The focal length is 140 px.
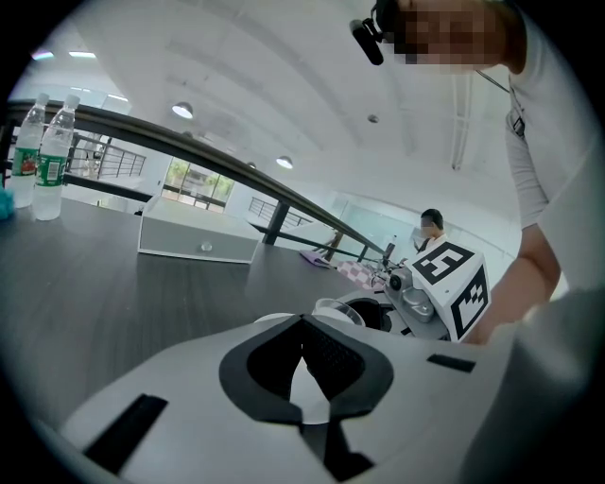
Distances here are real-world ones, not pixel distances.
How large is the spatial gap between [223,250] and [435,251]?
1.194ft

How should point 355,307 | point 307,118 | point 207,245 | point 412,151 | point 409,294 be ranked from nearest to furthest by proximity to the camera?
point 409,294, point 355,307, point 207,245, point 412,151, point 307,118

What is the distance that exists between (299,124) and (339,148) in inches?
58.57

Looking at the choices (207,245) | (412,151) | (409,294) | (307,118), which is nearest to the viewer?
(409,294)

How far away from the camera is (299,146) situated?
4543 millimetres

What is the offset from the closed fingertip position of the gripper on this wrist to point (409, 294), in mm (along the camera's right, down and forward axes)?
(109, 2, 20)

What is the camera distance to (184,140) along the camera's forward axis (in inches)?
13.06

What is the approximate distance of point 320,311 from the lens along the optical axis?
0.139 meters

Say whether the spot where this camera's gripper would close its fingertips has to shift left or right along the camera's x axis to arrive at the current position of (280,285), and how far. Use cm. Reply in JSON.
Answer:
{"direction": "left", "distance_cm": 5.9}

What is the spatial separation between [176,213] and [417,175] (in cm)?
419.7

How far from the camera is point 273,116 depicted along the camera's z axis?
337.7 cm

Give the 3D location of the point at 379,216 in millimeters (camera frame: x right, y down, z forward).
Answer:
(2619, -911, 4463)

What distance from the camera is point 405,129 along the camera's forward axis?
87.68 inches

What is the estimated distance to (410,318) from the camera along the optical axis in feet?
0.375

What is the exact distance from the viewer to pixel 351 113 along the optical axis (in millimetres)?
2596

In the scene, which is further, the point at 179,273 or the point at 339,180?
the point at 339,180

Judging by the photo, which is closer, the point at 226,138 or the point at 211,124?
the point at 211,124

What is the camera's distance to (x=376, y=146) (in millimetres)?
3232

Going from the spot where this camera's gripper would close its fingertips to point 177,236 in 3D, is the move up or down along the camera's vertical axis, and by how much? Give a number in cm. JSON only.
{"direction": "up", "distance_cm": 6.6}

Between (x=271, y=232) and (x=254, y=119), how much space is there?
5098 mm

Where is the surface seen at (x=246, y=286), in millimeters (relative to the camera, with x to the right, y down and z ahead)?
(-108, 83, 258)

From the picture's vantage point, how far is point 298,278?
0.408 m

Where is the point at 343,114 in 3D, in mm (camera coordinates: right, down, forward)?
(1003, -3144, 2704)

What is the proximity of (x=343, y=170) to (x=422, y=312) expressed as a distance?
4.677 metres

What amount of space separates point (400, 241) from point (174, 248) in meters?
4.959

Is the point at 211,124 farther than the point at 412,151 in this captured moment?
Yes

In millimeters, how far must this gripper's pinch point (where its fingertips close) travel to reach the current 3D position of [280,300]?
177
